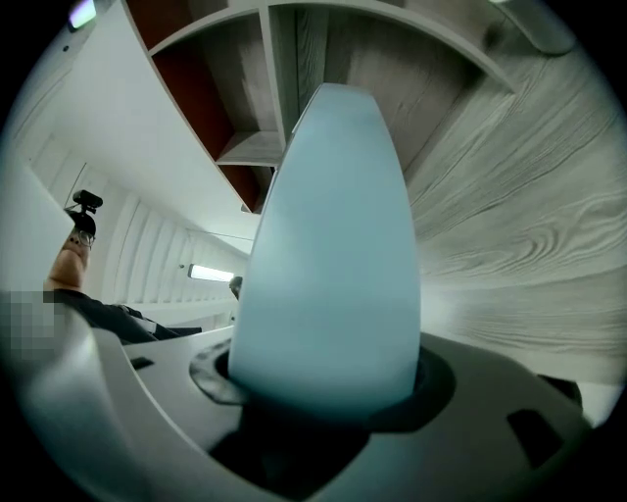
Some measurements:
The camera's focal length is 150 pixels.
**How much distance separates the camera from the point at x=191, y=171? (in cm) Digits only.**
57.7

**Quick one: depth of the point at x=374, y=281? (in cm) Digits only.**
6.7

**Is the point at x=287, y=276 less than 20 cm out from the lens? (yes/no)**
yes

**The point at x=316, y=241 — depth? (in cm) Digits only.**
7.2

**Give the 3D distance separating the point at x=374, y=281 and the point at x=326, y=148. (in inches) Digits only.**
3.8

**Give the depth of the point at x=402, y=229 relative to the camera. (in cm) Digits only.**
7.6

